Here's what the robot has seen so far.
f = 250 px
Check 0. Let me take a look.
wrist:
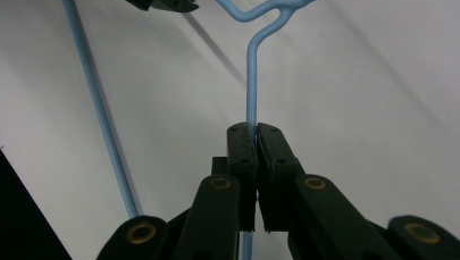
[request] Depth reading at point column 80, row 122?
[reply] 15 cm
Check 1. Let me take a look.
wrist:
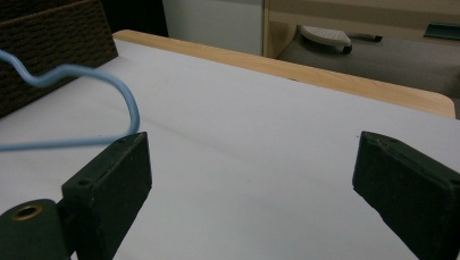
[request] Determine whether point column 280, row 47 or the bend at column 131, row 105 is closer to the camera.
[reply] the bend at column 131, row 105
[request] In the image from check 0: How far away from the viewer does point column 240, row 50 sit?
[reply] 15 cm
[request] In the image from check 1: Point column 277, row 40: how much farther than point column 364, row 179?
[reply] 152 cm
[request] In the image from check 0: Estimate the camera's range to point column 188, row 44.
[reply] 15 cm
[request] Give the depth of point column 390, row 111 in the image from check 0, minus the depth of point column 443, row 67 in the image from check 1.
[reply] -130 cm
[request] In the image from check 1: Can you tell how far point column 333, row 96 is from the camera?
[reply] 38 cm
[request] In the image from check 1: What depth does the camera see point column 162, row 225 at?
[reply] 24 cm
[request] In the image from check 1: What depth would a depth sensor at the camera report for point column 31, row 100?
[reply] 42 cm
